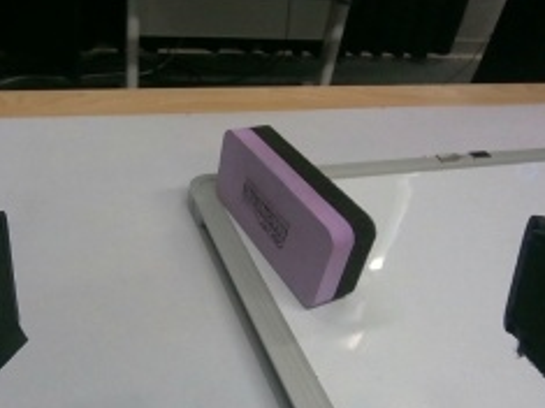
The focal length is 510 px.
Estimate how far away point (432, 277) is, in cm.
28.8
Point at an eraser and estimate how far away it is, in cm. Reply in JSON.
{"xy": [309, 230], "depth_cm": 24.1}
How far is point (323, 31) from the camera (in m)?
1.901
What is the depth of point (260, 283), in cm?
26.5
